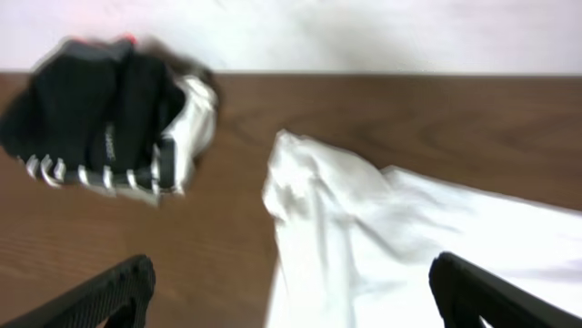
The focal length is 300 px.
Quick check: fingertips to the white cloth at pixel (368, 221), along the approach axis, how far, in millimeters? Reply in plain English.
The approach depth from the fingertips to the white cloth at pixel (368, 221) is about 231 millimeters.

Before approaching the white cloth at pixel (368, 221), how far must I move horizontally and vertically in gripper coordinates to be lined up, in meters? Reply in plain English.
The alignment correction needed for the white cloth at pixel (368, 221) in the end effector's frame is 0.095 meters right and 0.156 meters down.

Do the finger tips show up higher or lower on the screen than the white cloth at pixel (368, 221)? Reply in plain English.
The finger tips are lower in the image.

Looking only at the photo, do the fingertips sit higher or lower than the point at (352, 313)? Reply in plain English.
The fingertips are higher in the photo.

